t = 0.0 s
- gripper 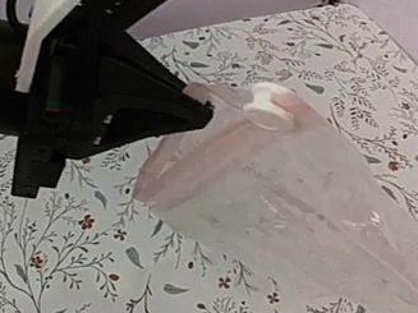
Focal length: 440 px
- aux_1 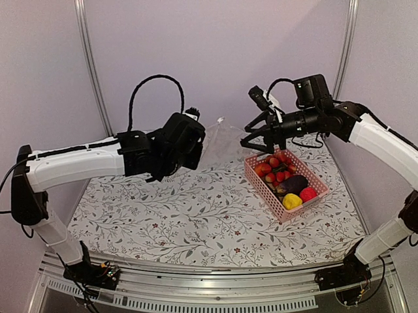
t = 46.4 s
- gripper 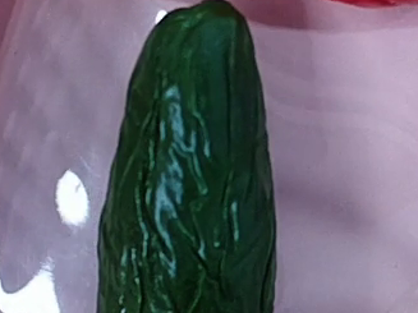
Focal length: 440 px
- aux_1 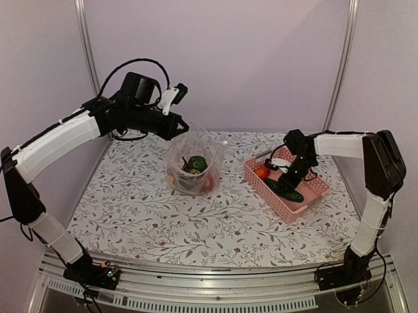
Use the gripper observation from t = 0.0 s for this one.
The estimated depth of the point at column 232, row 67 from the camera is 68.4cm.
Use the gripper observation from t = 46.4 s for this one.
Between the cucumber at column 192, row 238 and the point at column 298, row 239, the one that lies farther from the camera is the point at column 298, row 239.
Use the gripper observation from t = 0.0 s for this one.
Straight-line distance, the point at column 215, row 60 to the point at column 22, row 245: 41.1cm.
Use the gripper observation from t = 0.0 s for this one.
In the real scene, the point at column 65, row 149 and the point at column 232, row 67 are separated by 53.5cm, point to point.
